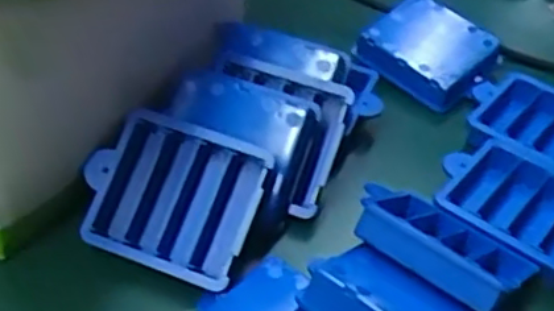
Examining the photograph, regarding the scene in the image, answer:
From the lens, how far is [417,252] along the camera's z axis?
0.317 metres

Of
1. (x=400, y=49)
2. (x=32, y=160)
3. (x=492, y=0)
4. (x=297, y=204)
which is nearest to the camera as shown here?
(x=32, y=160)

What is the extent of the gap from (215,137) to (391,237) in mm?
87

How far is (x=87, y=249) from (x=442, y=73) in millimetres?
226

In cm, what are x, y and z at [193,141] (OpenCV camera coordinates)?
(-3.8, -0.6, 35.0)

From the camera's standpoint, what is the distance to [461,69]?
45.0 centimetres

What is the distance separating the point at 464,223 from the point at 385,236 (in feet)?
0.183

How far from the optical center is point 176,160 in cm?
35.2

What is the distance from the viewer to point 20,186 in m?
0.318

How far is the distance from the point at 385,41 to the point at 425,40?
23mm

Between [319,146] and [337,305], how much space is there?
0.092 meters

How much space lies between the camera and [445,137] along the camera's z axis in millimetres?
427

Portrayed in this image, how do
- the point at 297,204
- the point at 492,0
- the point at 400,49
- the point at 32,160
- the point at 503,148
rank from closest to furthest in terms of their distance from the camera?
the point at 32,160 → the point at 297,204 → the point at 503,148 → the point at 400,49 → the point at 492,0

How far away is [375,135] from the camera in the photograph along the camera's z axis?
427 millimetres

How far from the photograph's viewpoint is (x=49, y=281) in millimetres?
337

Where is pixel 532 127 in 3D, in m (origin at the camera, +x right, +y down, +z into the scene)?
(0.141, -0.016, 0.433)

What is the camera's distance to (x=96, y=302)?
335 mm

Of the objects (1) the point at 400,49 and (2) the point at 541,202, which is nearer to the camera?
(2) the point at 541,202

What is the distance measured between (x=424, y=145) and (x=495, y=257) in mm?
93

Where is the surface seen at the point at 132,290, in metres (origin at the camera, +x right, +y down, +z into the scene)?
(-0.063, 0.059, 0.334)

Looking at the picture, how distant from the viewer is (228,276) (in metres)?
0.327

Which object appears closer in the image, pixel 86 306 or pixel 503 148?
pixel 86 306
